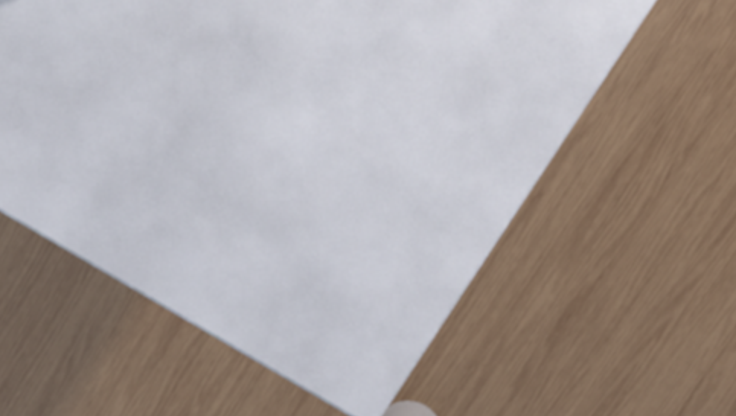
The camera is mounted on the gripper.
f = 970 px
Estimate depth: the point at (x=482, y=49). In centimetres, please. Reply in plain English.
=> Looks like 47 cm.
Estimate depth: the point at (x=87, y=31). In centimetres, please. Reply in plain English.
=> Looks like 45 cm.
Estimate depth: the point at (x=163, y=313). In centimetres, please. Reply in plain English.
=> Looks like 121 cm.
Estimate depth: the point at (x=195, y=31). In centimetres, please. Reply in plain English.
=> Looks like 46 cm.
